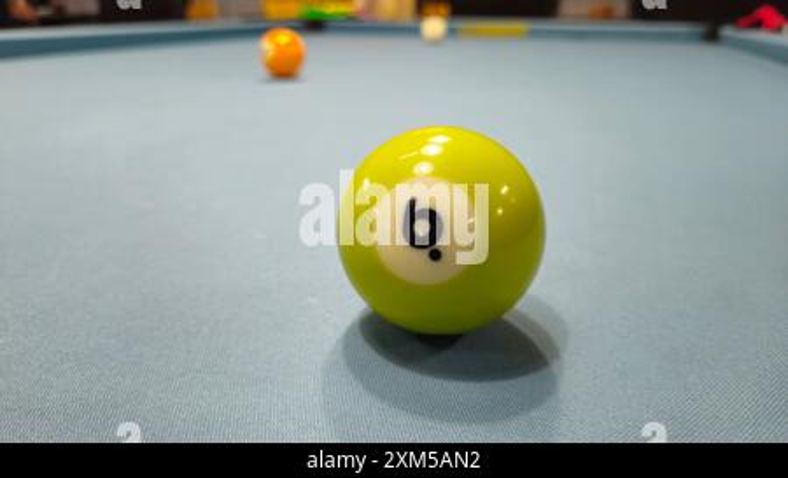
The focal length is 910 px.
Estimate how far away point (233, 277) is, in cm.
38.3
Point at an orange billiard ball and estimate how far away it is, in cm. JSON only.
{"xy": [282, 51], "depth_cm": 92.4}
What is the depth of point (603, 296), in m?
0.368
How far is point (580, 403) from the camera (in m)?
0.296
